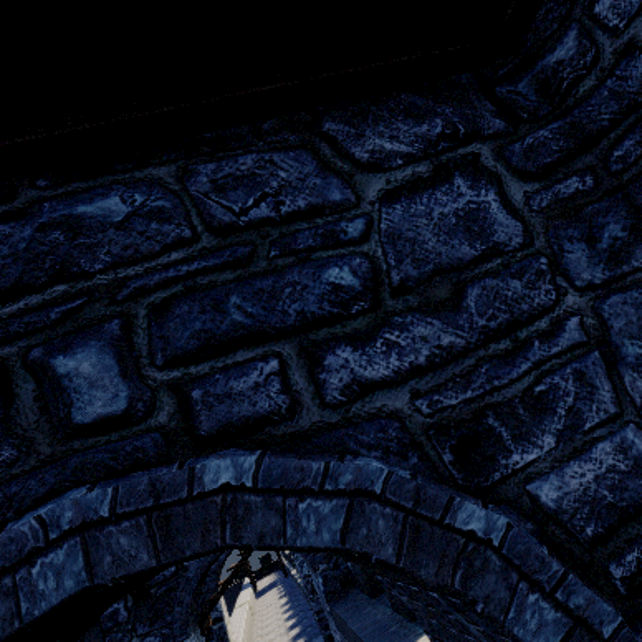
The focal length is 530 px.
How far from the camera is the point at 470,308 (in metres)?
2.45

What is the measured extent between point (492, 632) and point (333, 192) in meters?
1.96

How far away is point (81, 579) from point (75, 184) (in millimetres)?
1597

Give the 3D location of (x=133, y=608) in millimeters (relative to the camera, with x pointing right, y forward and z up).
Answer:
(-3852, 12558, -5894)

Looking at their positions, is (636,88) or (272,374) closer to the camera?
(272,374)

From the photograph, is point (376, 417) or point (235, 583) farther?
point (235, 583)

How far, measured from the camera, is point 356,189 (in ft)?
8.59

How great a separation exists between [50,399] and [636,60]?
120 inches

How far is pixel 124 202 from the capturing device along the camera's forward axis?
2.47m

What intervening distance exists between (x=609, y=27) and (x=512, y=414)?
79.7 inches

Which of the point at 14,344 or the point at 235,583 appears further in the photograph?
the point at 235,583

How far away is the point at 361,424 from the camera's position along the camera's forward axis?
2224 millimetres

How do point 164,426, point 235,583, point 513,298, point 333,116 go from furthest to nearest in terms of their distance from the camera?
point 235,583 → point 333,116 → point 513,298 → point 164,426

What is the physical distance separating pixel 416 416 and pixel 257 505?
71 centimetres

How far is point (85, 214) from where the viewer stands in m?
2.43

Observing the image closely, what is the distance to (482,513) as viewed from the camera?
2052 mm

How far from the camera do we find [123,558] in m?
1.92

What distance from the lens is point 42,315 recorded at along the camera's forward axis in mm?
2261

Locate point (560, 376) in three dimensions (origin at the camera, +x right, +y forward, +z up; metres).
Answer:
(1.09, 2.37, -0.24)

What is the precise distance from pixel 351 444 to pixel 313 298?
0.64 metres

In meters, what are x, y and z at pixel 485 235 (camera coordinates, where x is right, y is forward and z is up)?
(0.84, 2.60, 0.44)

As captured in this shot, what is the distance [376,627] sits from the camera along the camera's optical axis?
854cm

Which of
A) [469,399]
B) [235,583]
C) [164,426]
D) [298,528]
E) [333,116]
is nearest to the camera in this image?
[298,528]
